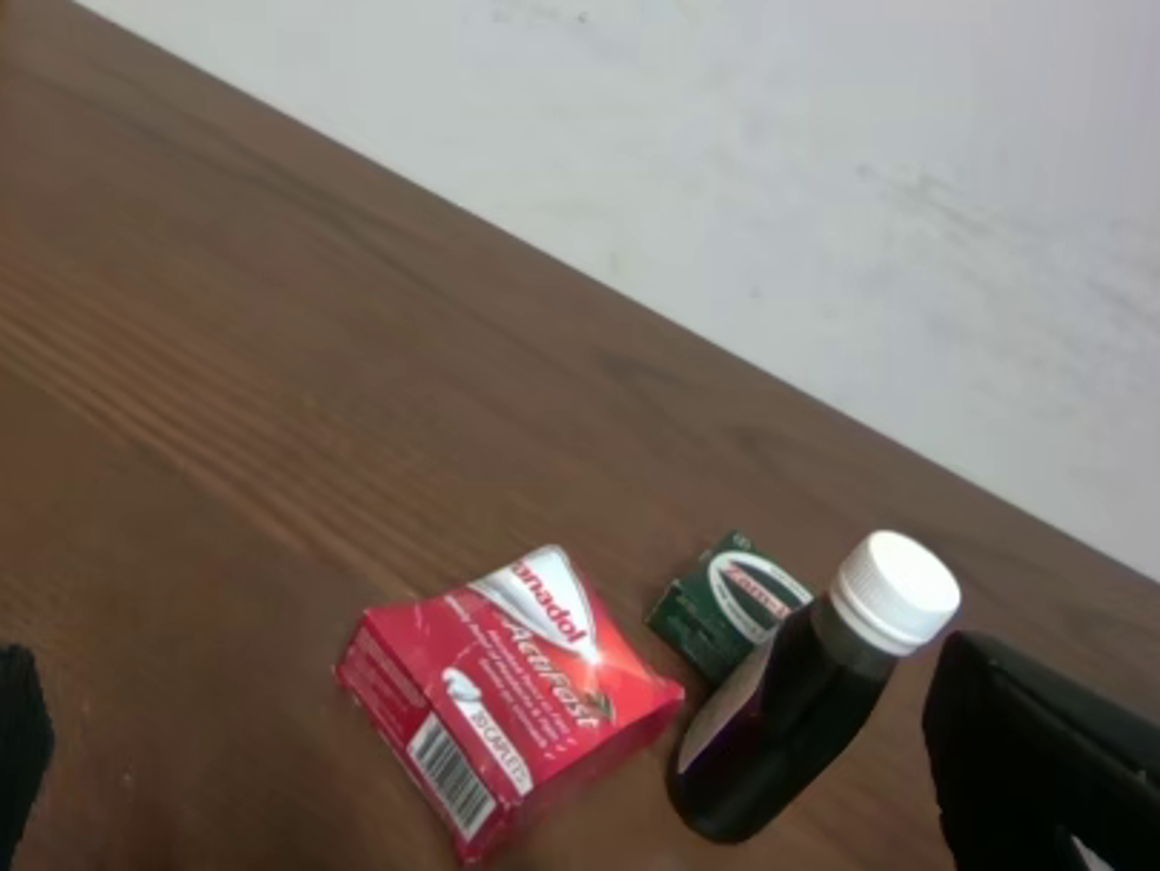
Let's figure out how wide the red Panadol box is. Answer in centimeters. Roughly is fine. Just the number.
8

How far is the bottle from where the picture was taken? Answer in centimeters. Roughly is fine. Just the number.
27

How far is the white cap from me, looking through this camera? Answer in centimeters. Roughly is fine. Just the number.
26

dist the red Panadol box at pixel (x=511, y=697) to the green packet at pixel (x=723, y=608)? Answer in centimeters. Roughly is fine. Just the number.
12

